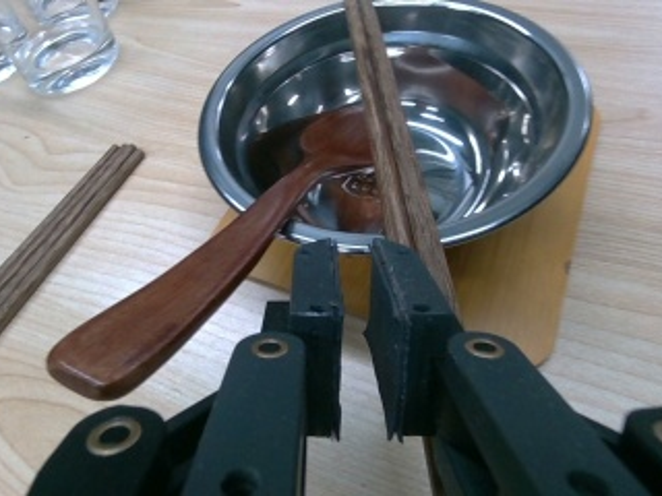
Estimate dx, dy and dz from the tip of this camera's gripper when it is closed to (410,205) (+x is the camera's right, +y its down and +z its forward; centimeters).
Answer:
(1.6, -1.7, 0.2)

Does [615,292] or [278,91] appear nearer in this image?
[615,292]

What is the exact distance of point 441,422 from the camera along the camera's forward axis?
0.246ft

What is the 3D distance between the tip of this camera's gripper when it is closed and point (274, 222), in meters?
0.027

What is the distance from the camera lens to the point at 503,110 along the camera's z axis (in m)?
0.180

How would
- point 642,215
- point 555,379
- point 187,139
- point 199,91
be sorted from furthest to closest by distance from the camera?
point 199,91 > point 187,139 > point 642,215 > point 555,379

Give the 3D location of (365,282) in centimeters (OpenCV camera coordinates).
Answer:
(1.3, 1.3, 17.4)

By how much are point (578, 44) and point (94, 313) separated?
27.3 centimetres

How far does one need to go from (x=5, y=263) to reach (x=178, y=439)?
19.3 centimetres

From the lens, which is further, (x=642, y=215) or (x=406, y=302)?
(x=642, y=215)

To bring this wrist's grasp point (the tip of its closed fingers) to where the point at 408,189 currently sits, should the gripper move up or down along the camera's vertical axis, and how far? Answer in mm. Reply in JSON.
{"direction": "up", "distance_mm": 22}

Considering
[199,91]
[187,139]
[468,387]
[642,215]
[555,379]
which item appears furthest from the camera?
[199,91]

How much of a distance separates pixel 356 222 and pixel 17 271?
156 mm

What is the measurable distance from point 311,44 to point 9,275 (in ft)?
0.564

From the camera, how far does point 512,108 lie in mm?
177

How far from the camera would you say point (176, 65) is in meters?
0.279

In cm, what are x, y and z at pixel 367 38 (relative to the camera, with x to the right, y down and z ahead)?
(1.4, -8.1, 17.3)

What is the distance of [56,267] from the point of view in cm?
20.1

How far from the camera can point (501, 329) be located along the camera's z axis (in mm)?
157

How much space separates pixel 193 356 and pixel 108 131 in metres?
0.155

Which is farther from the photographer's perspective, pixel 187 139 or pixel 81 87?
pixel 81 87

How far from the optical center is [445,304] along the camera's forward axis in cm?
7.8

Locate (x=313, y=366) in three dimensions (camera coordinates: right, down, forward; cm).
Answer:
(-0.3, 2.0, 7.7)

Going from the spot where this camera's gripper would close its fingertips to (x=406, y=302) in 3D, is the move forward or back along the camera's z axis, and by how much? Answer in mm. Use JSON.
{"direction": "back", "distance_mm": 34}

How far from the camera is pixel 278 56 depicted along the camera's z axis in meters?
0.194

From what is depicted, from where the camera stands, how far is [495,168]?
176 mm

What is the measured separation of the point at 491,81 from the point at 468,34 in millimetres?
23
